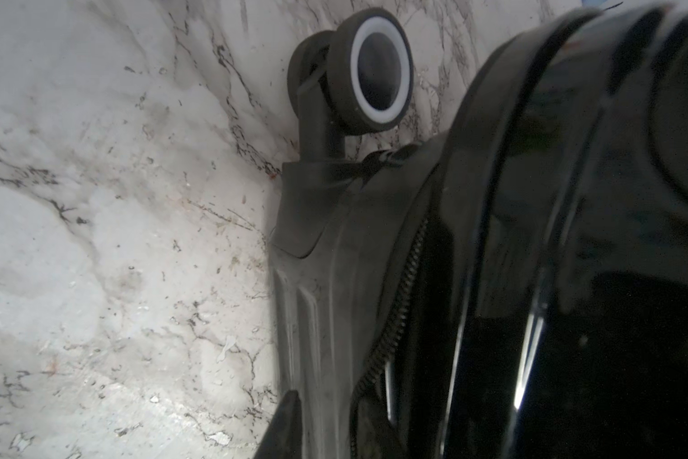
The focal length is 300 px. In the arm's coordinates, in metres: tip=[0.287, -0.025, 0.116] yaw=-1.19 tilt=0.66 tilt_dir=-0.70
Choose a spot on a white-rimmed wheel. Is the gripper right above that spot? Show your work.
White-rimmed wheel: pixel (369, 60)
Spot straight below the gripper: (226, 295)
Gap right in the picture ~ 0.055 m
Gap up in the picture ~ 0.114 m
Picture right, in the arm's axes = (cos(yaw), sin(yaw)) = (cos(-1.19), sin(-1.19)) = (0.372, -0.928)
Picture up, in the arm's axes = (-sin(yaw), cos(yaw)) = (0.928, 0.372)
Move = gap right * picture right + gap up * picture up = 0.055 * (0.372, -0.928) + 0.114 * (0.928, 0.372) = (0.126, -0.009) m
Goal = tip + move = (0.287, -0.025) + (0.126, -0.009) = (0.413, -0.034) m
Distance to move = sqrt(0.126**2 + (-0.009)**2) = 0.126 m
Lined up (within 0.02 m)? 0.126 >= 0.02, so no
